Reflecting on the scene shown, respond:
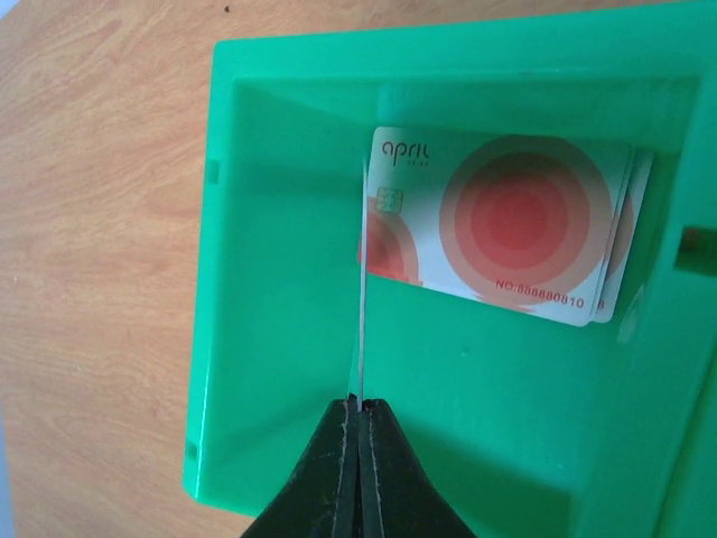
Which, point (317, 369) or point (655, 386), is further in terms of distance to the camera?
point (317, 369)

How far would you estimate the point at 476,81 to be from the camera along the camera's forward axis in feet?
0.273

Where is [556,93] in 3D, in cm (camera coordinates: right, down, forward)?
(3.9, -3.4, 8.5)

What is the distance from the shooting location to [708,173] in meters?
0.062

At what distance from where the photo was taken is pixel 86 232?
0.333m

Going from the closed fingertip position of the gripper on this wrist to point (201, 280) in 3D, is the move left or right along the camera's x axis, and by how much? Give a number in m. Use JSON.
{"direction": "left", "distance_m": 0.046}

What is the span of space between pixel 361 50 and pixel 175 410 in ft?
0.866

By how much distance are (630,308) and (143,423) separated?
31.0 cm

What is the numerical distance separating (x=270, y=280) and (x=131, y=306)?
20.6 centimetres

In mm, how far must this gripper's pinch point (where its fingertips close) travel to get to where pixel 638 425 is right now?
52

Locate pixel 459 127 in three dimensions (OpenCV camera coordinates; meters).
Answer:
(0.035, -0.046, 0.145)

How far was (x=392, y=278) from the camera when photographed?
0.563ft

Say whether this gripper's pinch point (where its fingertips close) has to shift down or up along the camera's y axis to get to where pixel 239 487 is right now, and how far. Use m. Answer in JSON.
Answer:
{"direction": "down", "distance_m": 0.045}

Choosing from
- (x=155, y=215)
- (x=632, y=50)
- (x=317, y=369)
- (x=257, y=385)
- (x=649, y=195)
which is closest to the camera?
(x=632, y=50)

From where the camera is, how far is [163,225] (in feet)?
0.904

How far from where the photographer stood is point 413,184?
0.161 m

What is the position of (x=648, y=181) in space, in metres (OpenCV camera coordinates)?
(0.083, -0.024, 0.124)

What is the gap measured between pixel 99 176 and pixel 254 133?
248 mm

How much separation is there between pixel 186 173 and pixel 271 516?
238mm

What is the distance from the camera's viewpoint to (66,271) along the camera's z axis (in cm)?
35.9

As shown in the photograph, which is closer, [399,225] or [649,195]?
[649,195]

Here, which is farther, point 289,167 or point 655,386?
point 289,167

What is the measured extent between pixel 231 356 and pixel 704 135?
0.413 feet

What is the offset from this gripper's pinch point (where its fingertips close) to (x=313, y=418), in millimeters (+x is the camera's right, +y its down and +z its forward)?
(-18, 30, 87)

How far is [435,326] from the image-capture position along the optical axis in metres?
0.172

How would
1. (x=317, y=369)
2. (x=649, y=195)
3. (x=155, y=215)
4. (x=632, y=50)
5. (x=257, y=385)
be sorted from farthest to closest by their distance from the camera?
(x=155, y=215)
(x=317, y=369)
(x=257, y=385)
(x=649, y=195)
(x=632, y=50)

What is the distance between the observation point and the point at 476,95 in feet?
0.321
